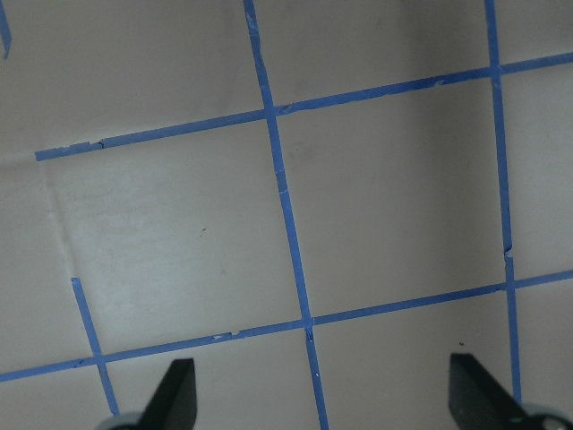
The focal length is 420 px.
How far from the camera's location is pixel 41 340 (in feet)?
1.56

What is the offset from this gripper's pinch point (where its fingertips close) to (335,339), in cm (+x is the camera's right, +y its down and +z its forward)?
(4.3, 8.7, 32.6)

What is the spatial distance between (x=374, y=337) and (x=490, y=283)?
0.479ft

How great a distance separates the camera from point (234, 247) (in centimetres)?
46.1

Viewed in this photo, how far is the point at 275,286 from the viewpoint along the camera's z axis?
1.545 feet

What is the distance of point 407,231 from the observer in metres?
0.46

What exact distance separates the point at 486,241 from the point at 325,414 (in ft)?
0.92

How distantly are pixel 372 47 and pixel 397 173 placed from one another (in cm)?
13.2

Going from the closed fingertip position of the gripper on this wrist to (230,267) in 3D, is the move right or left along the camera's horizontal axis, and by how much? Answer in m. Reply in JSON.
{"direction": "left", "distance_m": 0.076}

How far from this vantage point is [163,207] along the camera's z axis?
449 millimetres

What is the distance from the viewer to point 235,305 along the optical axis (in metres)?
0.47

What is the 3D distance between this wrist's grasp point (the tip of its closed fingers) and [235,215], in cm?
30.6

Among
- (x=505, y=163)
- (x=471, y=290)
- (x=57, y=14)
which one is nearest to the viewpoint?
(x=57, y=14)

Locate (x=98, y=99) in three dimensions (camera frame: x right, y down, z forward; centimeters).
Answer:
(-19.3, -11.8, 42.5)

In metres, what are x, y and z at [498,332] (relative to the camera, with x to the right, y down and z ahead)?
(0.248, 0.139, 0.490)

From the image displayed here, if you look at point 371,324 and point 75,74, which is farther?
point 371,324

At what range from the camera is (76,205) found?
446mm

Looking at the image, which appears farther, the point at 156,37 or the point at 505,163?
the point at 505,163

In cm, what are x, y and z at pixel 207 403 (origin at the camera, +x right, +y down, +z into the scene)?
(-9.7, 22.6, 49.9)

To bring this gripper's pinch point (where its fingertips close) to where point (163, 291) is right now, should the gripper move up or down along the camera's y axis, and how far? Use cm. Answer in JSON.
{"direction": "down", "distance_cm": 2.8}

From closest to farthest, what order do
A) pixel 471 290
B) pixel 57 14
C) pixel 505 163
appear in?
pixel 57 14 < pixel 505 163 < pixel 471 290

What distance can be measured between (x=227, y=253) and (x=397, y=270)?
192 millimetres

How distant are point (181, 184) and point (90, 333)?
204 mm

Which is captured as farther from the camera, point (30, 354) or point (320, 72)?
point (30, 354)

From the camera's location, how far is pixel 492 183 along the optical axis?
1.489 ft

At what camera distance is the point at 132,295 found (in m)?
0.47

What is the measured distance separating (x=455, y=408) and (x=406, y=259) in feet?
1.11
